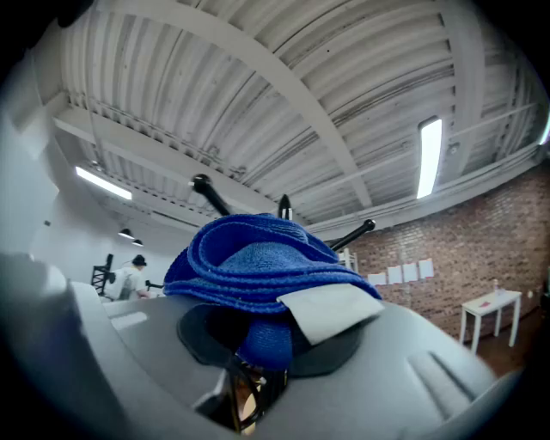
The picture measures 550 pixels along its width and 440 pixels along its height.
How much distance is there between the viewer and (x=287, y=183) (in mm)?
1871

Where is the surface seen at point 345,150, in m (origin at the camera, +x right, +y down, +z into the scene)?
(0.676, -0.632, 1.066)

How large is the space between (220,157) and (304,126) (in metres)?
1.045

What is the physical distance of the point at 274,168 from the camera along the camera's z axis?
5.327ft

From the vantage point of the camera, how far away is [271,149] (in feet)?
4.409

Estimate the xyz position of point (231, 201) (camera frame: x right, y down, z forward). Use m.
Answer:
(-0.615, -0.224, 1.794)

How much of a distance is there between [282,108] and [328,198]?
1.614 metres

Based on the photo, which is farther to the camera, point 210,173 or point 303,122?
point 210,173

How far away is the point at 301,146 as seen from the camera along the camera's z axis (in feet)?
4.214

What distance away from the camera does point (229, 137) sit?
120.6cm

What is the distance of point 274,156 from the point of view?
56.81 inches

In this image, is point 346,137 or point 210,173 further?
point 210,173

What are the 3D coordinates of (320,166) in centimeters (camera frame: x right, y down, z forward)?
(56.8, -63.8, 151.5)

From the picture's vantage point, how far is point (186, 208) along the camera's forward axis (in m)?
2.840

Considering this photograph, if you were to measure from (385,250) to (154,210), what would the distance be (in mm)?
4750

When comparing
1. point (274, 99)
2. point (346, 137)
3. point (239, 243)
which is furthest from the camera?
point (346, 137)

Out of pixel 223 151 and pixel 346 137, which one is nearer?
pixel 346 137

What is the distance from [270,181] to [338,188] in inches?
41.20

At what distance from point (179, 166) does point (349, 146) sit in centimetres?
197.1

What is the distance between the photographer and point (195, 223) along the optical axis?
117.00 inches

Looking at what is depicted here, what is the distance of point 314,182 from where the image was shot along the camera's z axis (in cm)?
180.1

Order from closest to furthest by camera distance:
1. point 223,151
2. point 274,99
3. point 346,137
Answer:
point 274,99
point 346,137
point 223,151

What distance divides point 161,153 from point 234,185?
3.460 feet
